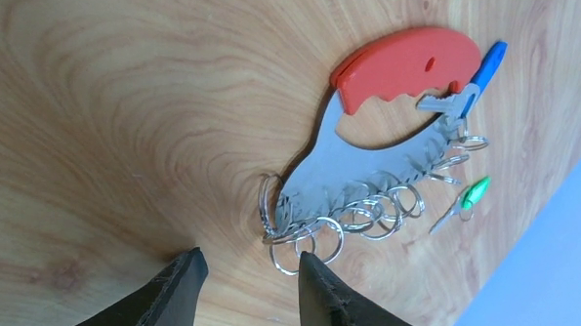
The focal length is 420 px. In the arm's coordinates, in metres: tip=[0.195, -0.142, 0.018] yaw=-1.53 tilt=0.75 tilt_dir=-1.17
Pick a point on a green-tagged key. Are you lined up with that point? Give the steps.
Green-tagged key: pixel (474, 193)
Going straight down, the gripper lands at: (222, 237)
Gap right in the picture ≈ 0.261 m
Gap up in the picture ≈ -0.096 m (as if seen from straight overhead; perspective puts the point's pixel above the landing spot)
Picture right, in the arm's axes = (cos(yaw), sin(yaw)) = (cos(-1.53), sin(-1.53)) = (0.041, -0.999)
Picture up, in the arm's axes = (-sin(yaw), cos(yaw)) = (0.999, 0.041)
Move = gap right × picture right + gap up × picture up = 0.261 × (0.041, -0.999) + (-0.096) × (0.999, 0.041) = (-0.085, -0.265) m
Target = tip + move = (0.195, -0.142) + (-0.085, -0.265) = (0.110, -0.407) m
Distance to move = √((-0.085)² + (-0.265)²) = 0.278 m
Lined up (within 0.02 m)? 0.278 ≥ 0.02, so no
